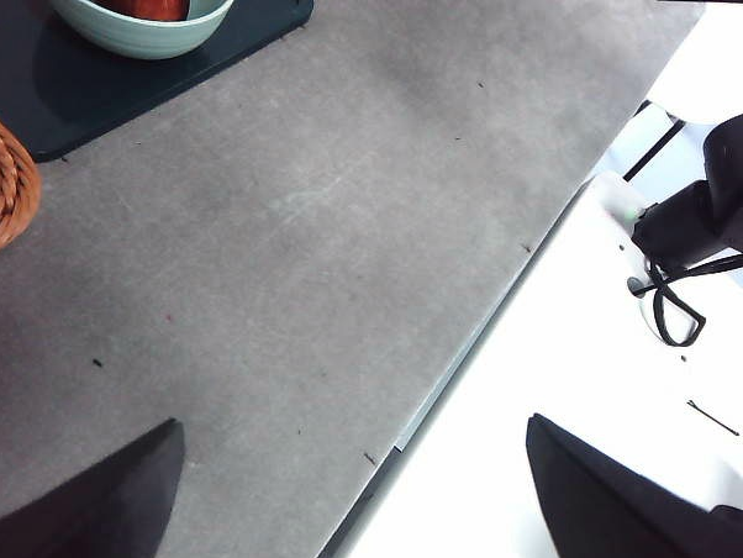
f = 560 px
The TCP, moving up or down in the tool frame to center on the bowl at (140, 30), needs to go 3.9 in up.
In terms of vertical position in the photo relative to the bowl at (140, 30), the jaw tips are further down.
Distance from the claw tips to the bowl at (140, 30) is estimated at 11.2 in.
